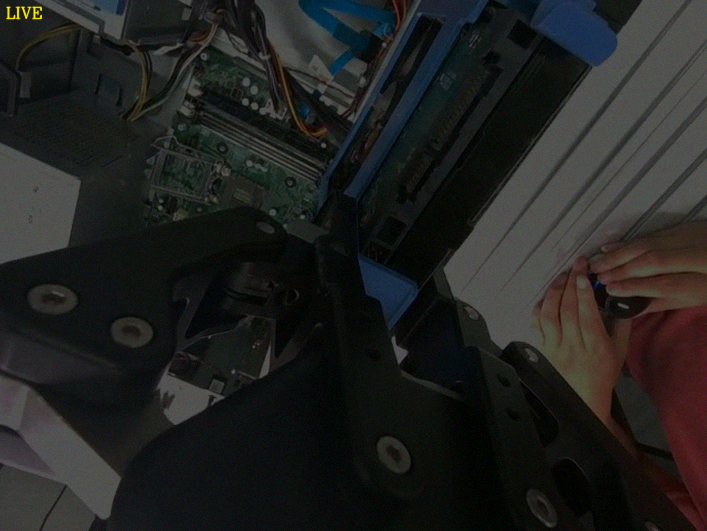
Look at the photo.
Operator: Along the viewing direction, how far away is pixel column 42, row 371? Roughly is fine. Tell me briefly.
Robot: Close to 6 cm.
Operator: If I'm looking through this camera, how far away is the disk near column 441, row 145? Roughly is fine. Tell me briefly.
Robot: 12 cm.
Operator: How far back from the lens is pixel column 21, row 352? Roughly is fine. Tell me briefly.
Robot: Maybe 6 cm.
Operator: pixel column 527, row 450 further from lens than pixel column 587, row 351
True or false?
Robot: False
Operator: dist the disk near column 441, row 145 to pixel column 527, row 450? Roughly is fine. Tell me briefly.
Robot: 8 cm or so.
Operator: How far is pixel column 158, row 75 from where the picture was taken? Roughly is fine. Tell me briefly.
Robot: Roughly 42 cm.
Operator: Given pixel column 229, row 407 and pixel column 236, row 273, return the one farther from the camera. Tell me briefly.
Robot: pixel column 236, row 273
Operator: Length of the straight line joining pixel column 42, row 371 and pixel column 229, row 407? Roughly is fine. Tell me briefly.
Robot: The distance is about 3 cm.
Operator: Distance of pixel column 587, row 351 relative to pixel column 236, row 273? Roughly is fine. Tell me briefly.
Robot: I'd say 50 cm.
